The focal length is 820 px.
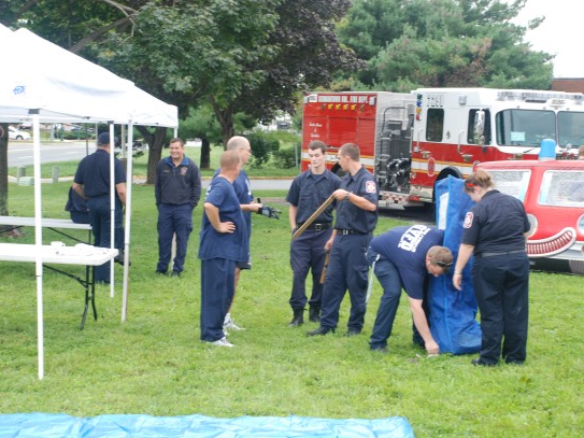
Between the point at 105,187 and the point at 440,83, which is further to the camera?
the point at 440,83

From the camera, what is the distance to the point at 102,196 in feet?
34.1

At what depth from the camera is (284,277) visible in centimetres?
1141

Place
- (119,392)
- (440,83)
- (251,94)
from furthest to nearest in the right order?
(440,83), (251,94), (119,392)

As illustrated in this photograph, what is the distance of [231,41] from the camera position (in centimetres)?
1586

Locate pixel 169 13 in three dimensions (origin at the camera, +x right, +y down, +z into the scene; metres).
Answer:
(-2.07, -3.47, 13.90)

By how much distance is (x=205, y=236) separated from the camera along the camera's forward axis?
745 cm

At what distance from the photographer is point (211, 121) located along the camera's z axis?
3731 cm

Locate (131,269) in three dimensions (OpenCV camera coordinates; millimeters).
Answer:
(-2253, 711, 11602)

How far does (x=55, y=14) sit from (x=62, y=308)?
899cm

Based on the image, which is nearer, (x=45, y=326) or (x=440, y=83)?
(x=45, y=326)

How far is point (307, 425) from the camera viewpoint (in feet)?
17.5

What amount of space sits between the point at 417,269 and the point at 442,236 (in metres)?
0.39

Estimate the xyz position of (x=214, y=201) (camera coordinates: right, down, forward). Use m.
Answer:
(-0.68, -0.15, 7.26)

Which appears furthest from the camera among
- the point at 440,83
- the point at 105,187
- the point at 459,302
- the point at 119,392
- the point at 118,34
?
the point at 440,83

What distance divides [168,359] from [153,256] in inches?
239

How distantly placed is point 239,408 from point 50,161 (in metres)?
37.5

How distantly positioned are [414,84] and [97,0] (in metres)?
20.3

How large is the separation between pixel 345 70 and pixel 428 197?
653cm

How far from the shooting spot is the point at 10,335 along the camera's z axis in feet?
25.5

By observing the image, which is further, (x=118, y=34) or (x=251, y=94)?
(x=251, y=94)

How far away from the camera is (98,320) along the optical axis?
8567 mm

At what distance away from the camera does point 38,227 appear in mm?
6445
